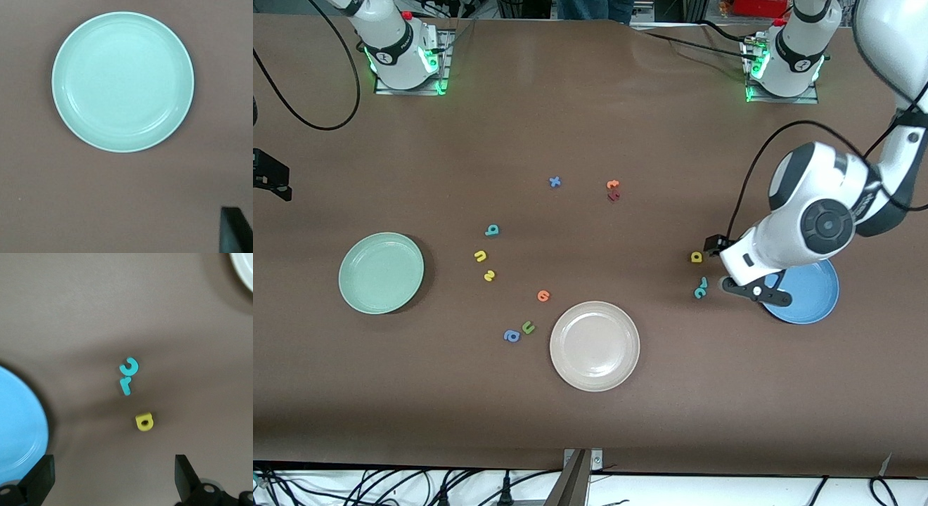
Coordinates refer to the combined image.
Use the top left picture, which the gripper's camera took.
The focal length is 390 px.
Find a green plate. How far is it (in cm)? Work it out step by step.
Position in the image: (122, 83)
Endpoints: (51, 81), (194, 81)
Apparent size = 194 − 51 = 143 px
Real size ≈ 19.9 cm
Depth = focal length × real size / apparent size = 390 × 19.9 / 143 = 54.3 cm
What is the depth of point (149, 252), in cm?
60.0
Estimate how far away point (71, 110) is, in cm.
55.9
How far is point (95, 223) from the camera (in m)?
0.594
